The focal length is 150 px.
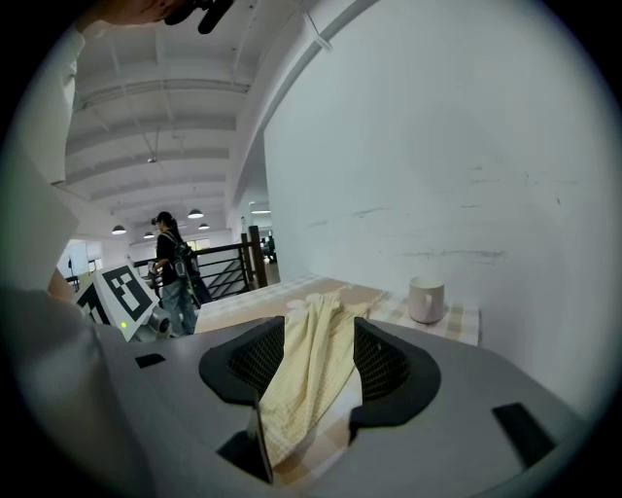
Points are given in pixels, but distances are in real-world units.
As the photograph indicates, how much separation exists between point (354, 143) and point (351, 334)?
0.625 m

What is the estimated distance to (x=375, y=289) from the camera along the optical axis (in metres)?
0.510

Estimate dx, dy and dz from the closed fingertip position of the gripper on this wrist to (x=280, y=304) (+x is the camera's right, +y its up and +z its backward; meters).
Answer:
(-0.123, -0.155, -0.396)

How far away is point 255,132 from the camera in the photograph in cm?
129.7

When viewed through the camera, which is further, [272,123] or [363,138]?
[272,123]

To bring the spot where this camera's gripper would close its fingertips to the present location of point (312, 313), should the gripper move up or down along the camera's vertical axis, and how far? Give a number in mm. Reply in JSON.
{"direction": "down", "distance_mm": 139}

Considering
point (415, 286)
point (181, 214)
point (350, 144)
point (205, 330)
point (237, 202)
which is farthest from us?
point (181, 214)

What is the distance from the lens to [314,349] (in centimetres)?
26.0

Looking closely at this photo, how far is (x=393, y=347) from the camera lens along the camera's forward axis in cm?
6.5

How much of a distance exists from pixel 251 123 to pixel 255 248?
5.992 ft

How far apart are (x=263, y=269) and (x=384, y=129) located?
7.921ft

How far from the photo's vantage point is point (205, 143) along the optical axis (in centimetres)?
265.5

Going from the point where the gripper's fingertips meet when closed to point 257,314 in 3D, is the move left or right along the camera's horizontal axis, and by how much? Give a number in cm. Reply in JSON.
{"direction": "left", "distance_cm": 19.1}

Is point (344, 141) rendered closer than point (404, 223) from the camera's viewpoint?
No

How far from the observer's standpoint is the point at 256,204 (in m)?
4.529

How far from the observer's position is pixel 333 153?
1.898ft

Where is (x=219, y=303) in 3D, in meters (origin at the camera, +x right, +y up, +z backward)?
(-0.420, -0.245, -0.544)

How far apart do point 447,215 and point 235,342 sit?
465 mm

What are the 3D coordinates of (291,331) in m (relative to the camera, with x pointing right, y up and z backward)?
(-0.061, -0.203, -0.325)

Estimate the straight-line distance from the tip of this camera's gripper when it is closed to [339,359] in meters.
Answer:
0.202

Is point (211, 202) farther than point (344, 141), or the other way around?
point (211, 202)

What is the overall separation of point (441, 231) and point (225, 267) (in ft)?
11.086

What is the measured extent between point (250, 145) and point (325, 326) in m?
2.009

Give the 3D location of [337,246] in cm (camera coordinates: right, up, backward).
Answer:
(9.6, 0.3, -65.4)

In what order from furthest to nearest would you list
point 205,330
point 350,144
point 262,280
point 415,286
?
1. point 262,280
2. point 350,144
3. point 205,330
4. point 415,286

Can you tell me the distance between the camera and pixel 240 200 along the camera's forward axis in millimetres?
3438

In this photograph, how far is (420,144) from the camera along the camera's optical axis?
31.0 cm
